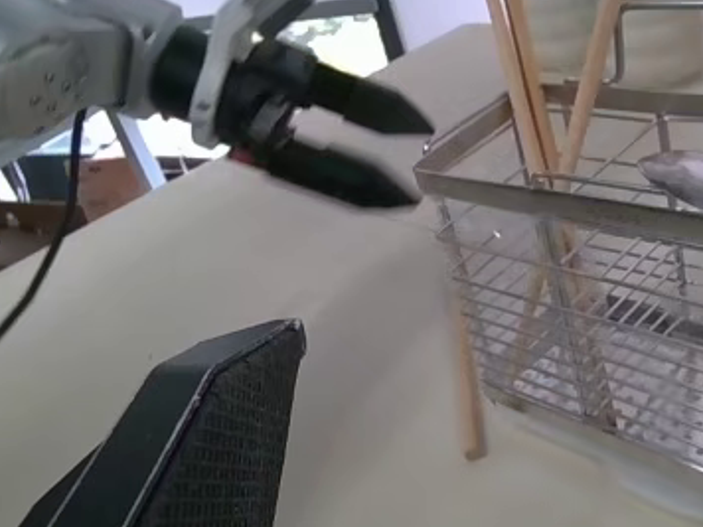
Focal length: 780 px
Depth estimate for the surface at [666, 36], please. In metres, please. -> 0.654 metres
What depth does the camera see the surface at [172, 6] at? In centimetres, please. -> 37.3 centimetres
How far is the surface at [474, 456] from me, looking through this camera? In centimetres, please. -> 35.7 centimetres
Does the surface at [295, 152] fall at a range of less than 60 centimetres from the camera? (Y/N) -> Y
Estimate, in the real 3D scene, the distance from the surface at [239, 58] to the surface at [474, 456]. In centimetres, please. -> 21.2 centimetres
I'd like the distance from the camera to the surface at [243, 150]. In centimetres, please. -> 37.8 centimetres
